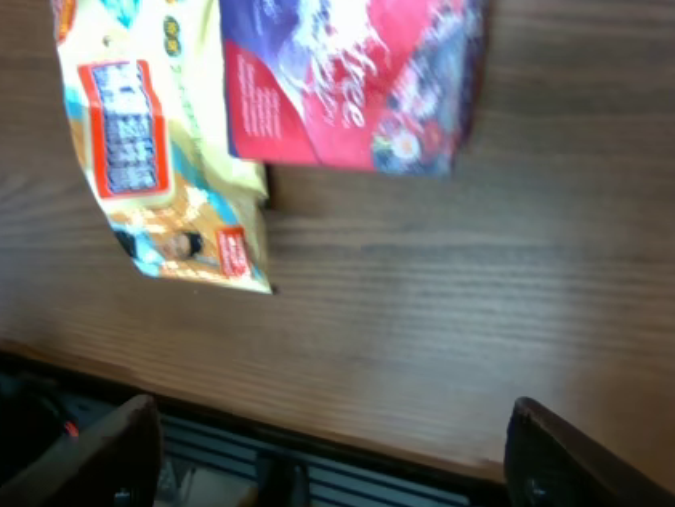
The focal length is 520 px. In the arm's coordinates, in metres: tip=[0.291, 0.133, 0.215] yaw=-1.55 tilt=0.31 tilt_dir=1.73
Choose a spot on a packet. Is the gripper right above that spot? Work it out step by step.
Packet: pixel (355, 21)
Going straight down, the gripper lands at: (445, 153)
Error right in the picture ≈ -0.044 m
Error up in the picture ≈ 0.055 m
Picture right, in the arm's axes = (cos(yaw), sin(yaw)) = (cos(-1.55), sin(-1.55)) = (0.021, -1.000)
Picture up, in the arm's axes = (-sin(yaw), cos(yaw)) = (1.000, 0.021)
Move = error right × picture right + error up × picture up = -0.044 × (0.021, -1.000) + 0.055 × (1.000, 0.021) = (0.054, 0.045) m
New position = tip + move = (0.291, 0.133) + (0.054, 0.045) = (0.345, 0.178) m
Length of the move = √(0.054² + 0.045²) = 0.070 m
Lined up (within 0.02 m)? 0.070 ≥ 0.02, so no
